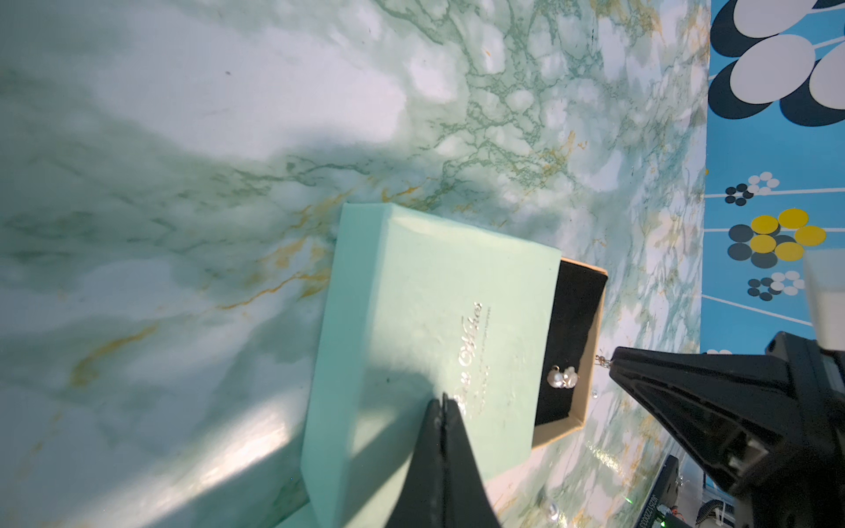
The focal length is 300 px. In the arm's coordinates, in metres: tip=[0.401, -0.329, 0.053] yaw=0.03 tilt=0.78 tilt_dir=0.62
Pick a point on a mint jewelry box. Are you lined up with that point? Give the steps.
Mint jewelry box: pixel (438, 303)
Where the gripper would land if lowered straight down: (376, 377)
Gap right in the picture ≈ 0.004 m
Gap up in the picture ≈ 0.035 m
Picture right, in the arm's axes = (cos(yaw), sin(yaw)) = (cos(0.03), sin(0.03)) = (1.000, 0.030)
Picture up, in the arm's axes = (-sin(yaw), cos(yaw)) = (-0.030, 1.000)
Move = gap right * picture right + gap up * picture up = 0.004 * (1.000, 0.030) + 0.035 * (-0.030, 1.000) = (0.003, 0.035) m
Target = tip + move = (0.401, -0.329) + (0.003, 0.035) = (0.404, -0.294) m
Distance to move = sqrt(0.003^2 + 0.035^2) = 0.035 m
Lined up (within 0.02 m)? 0.035 >= 0.02, so no
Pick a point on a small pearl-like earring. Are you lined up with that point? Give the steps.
Small pearl-like earring: pixel (561, 380)
Where the gripper would land if lowered straight down: (376, 377)
Gap right in the picture ≈ 0.093 m
Gap up in the picture ≈ -0.019 m
Picture right, in the arm's axes = (cos(yaw), sin(yaw)) = (cos(0.03), sin(0.03)) = (1.000, 0.030)
Picture up, in the arm's axes = (-sin(yaw), cos(yaw)) = (-0.030, 1.000)
Move = gap right * picture right + gap up * picture up = 0.093 * (1.000, 0.030) + (-0.019) * (-0.030, 1.000) = (0.094, -0.016) m
Target = tip + move = (0.401, -0.329) + (0.094, -0.016) = (0.495, -0.345) m
Distance to move = sqrt(0.094^2 + (-0.016)^2) = 0.095 m
Lined up (within 0.02 m)? 0.095 >= 0.02, so no
